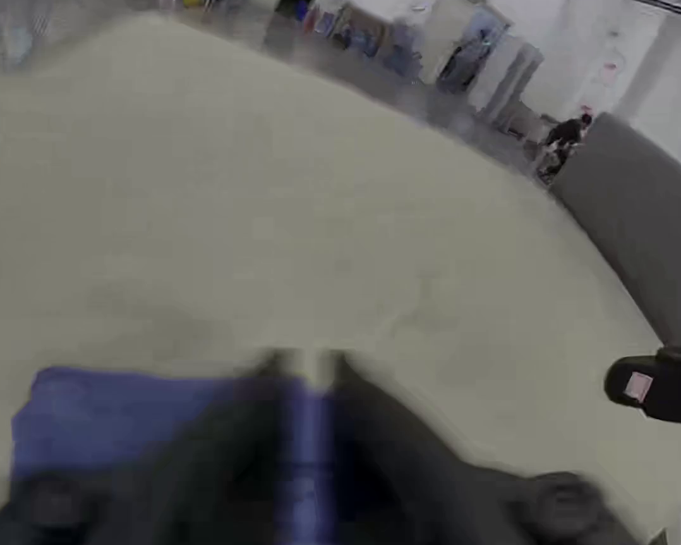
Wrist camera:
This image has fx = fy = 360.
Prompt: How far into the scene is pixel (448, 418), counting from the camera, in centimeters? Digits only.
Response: 42.9

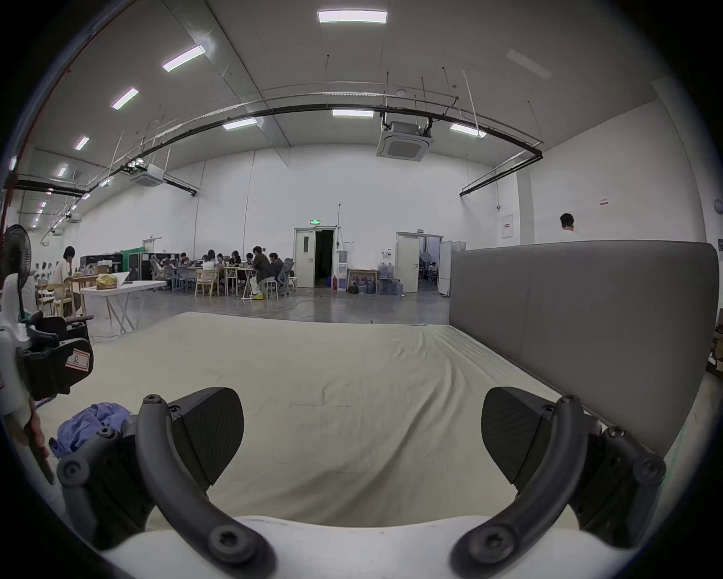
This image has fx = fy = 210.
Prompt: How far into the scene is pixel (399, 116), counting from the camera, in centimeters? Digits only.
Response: 479.0

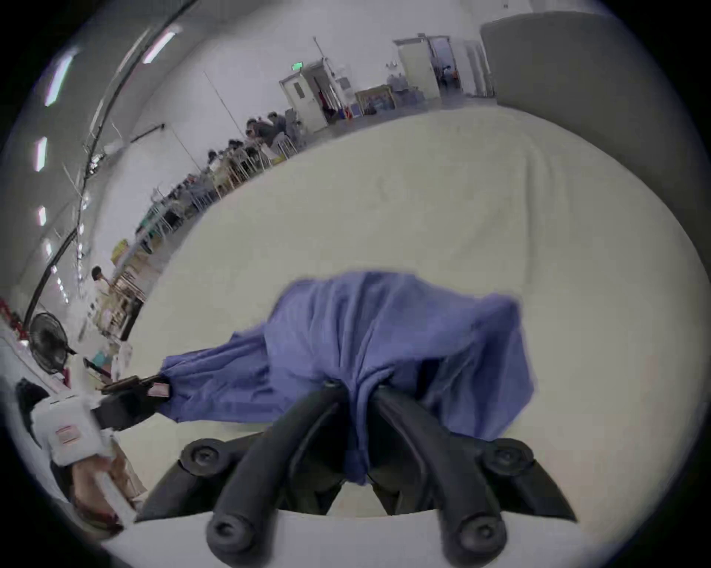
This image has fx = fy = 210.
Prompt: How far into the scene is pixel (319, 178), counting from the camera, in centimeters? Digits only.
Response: 58.2

